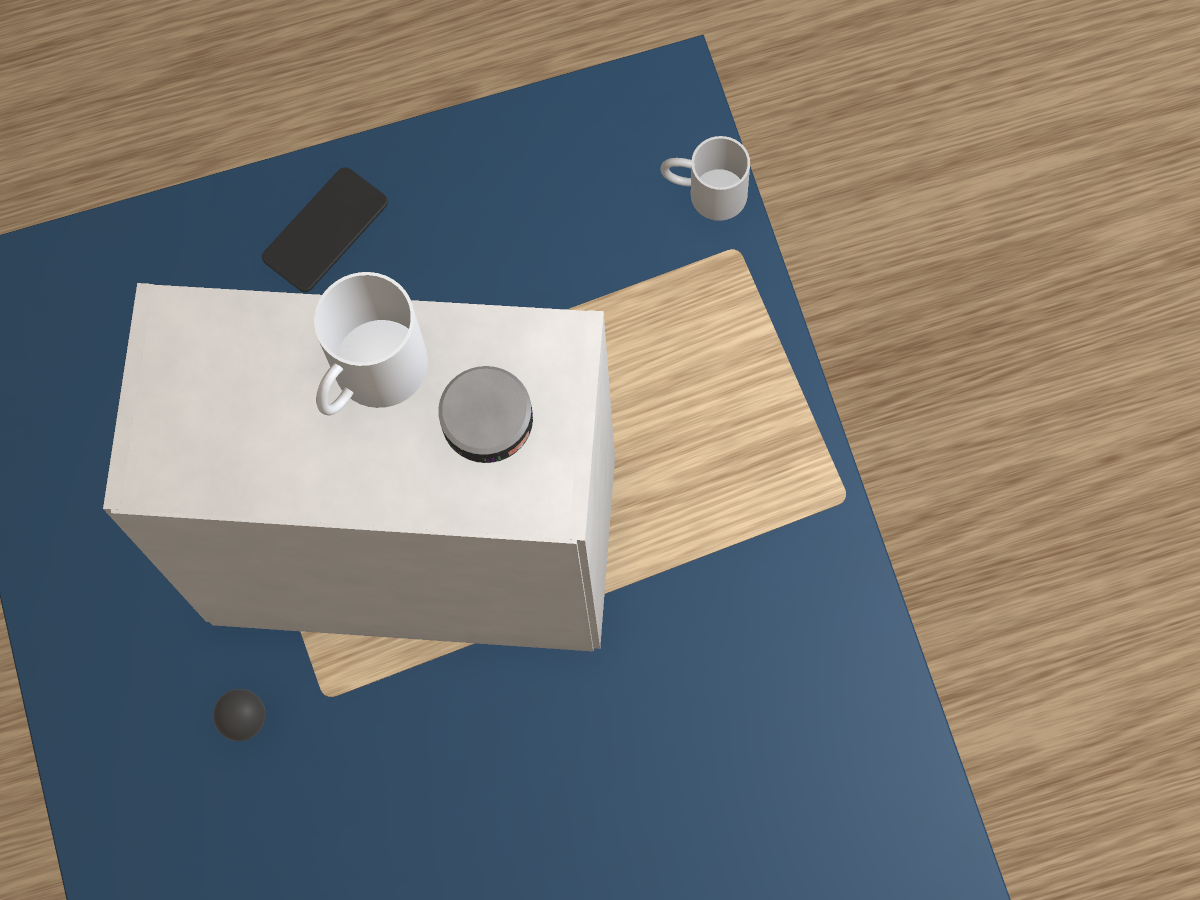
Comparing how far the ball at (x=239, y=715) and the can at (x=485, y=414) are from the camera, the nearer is the can.
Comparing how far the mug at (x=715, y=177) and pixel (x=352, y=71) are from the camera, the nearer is the mug at (x=715, y=177).
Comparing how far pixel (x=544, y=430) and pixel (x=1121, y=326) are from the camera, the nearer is pixel (x=544, y=430).
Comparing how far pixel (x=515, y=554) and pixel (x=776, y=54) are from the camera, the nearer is pixel (x=515, y=554).
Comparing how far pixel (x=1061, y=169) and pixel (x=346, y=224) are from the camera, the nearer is pixel (x=346, y=224).
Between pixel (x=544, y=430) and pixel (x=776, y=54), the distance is 150 cm.
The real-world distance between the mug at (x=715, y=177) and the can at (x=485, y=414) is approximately 71 cm.
